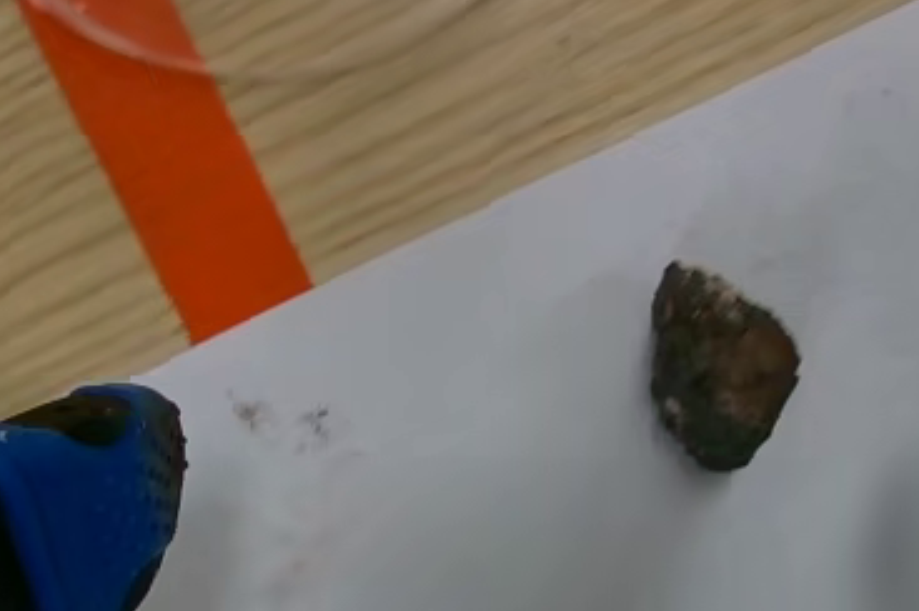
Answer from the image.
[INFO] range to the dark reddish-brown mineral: 125 millimeters
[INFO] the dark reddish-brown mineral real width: 19 millimeters
